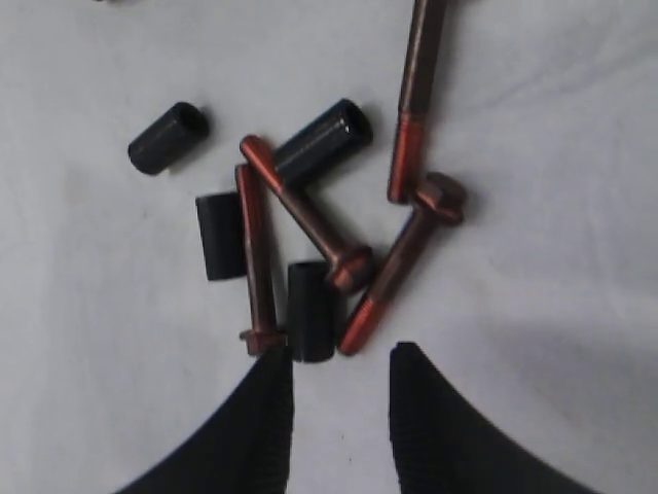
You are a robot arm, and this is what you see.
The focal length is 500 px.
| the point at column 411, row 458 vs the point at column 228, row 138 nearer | The point at column 411, row 458 |
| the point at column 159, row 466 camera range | 7 cm |
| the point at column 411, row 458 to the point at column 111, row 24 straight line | 21 cm |
